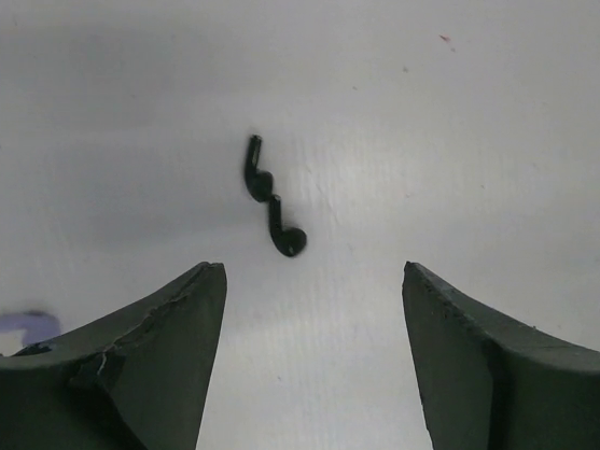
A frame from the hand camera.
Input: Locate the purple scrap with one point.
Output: (14, 325)
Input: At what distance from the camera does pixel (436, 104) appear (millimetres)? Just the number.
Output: 224
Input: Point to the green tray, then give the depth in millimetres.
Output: not in this picture
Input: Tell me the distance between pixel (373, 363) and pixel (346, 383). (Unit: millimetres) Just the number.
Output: 19
